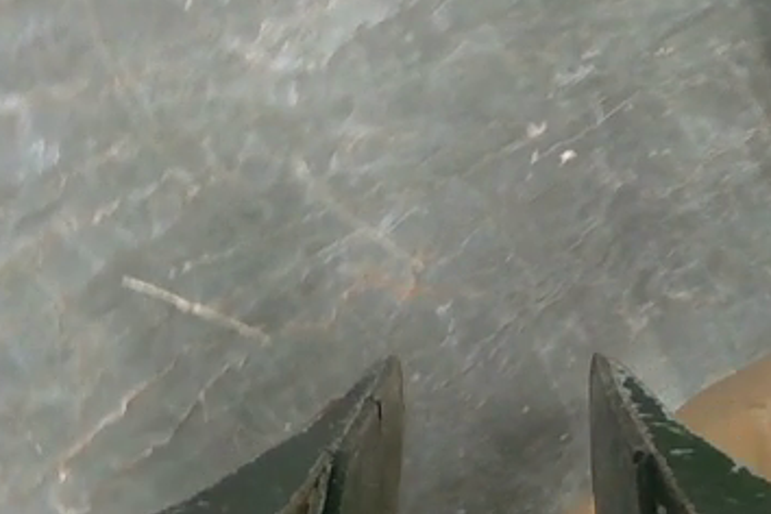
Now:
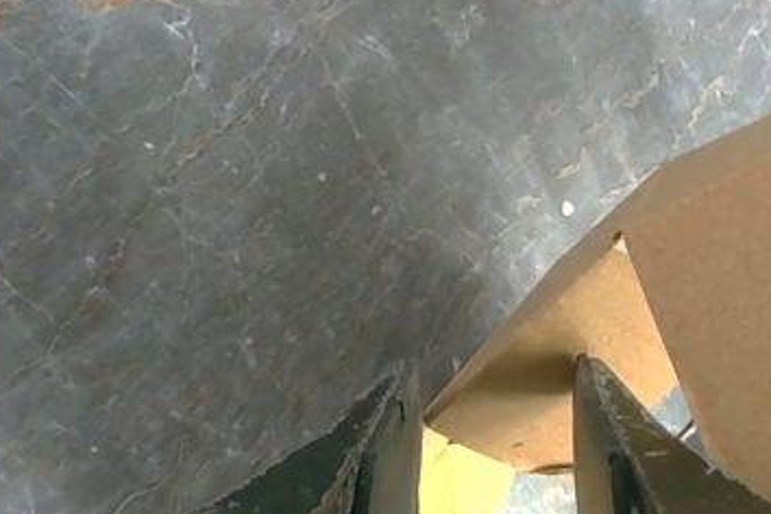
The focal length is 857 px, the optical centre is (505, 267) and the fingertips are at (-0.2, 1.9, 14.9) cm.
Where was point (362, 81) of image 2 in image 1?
[561, 349]
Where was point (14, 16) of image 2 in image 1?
[355, 298]
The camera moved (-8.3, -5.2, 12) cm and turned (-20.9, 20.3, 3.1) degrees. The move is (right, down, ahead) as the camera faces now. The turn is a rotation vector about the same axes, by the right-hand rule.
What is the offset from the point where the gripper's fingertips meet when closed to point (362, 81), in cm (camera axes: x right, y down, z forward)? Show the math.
In image 1: (561, 349)
Lens distortion: small
Corrected for the turn = (561, 349) rotated by (20.9, -20.3, -3.1) degrees = (239, 29)
Disparity in x = 239 − 362 = -123 px
Pixels from centre = 239 − 505 = -266 px
Depth = (focal length × move right − pixels from centre × move ahead) / disparity = (857 × (-8.3) − (-266) × 12) / (-123) = (-7113.1 − (-3192)) / (-123) = -3921.1 / (-123) = 31.9 cm
Right of the camera = (x − centre x) × depth / focal length = (362 − 505) × 31.9 / 857 = -5.3 cm
Down from the camera = (y − centre y) × depth / focal length = (81 − 267) × 31.9 / 857 = -6.9 cm
From the fingertips = (right, down, depth) − fingertips = (-5.3, -6.9, 31.9) − (-0.2, 1.9, 14.9) = (-5.1, -8.8, 17.0) cm
Would closing now pinch that exact spot? no
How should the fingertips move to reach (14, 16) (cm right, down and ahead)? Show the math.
In image 1: (355, 298)
Lens distortion: too large to triangulate
Estimated depth ≈ 23.4 cm
Right of the camera ≈ -13.6 cm
Down from the camera ≈ -7.0 cm
From the fingertips = (right, down, depth) − fingertips = (-13.6, -7.0, 23.4) − (-0.2, 1.9, 14.9) = (-13.4, -8.9, 8.5) cm
Would closing now pinch that exact spot? no
